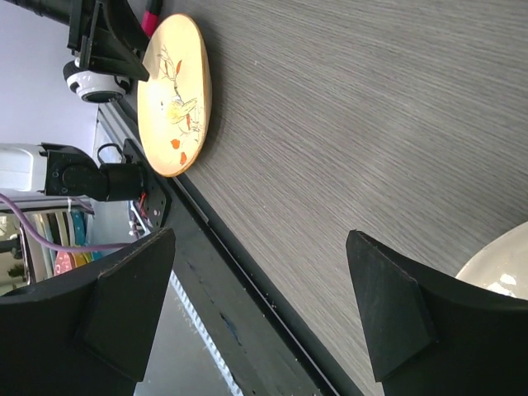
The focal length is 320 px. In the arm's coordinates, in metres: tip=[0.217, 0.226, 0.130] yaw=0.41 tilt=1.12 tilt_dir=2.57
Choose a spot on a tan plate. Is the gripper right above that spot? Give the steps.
Tan plate: pixel (175, 96)
Where the gripper would land: (385, 221)
Offset right in the image ≈ -0.295 m
Offset up in the image ≈ 0.144 m
Image right, in the arm's axes = (cos(yaw), sin(yaw)) = (cos(0.41), sin(0.41)) = (0.917, 0.399)
Image up, in the arm's axes = (-sin(yaw), cos(yaw)) = (-0.399, 0.917)
Move = offset right × image right + offset up × image up = -0.295 × (0.917, 0.399) + 0.144 × (-0.399, 0.917) = (-0.328, 0.014) m
Goal = tip + move = (0.217, 0.226) + (-0.328, 0.014) = (-0.111, 0.240) m
Distance to move = √((-0.328)² + 0.014²) = 0.328 m
Lined up (within 0.02 m)? 0.328 ≥ 0.02, so no
